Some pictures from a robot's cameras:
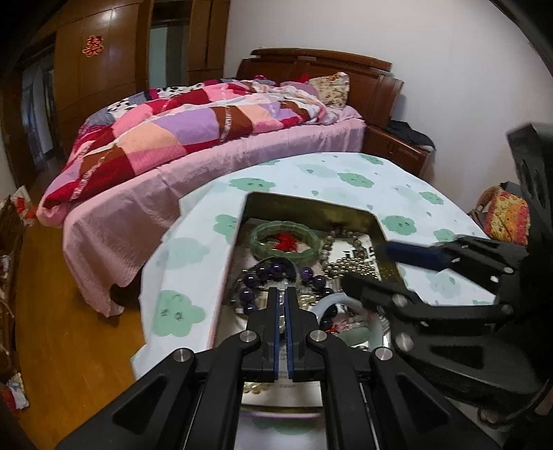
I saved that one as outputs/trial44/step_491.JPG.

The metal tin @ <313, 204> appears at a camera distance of 22.3 centimetres.
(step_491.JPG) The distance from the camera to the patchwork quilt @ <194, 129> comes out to 67.3 centimetres.
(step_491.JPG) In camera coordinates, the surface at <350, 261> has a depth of 21.6 centimetres.
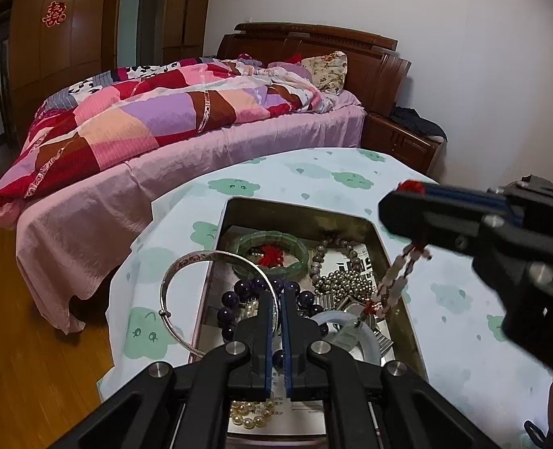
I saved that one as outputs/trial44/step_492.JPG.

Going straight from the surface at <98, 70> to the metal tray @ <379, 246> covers 323.2 centimetres.
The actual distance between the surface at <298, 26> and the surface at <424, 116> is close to 130.3 centimetres.
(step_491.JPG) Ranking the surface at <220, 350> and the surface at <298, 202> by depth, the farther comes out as the surface at <298, 202>.
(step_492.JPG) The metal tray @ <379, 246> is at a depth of 21.6 centimetres.
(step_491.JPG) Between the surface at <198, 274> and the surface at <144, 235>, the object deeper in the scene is the surface at <144, 235>.
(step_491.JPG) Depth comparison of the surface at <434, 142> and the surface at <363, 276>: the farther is the surface at <434, 142>.
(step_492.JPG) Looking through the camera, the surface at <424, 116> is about 148.8 centimetres away.
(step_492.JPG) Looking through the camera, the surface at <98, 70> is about 186.5 centimetres away.
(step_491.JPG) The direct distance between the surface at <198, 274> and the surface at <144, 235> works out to 59.6 centimetres.
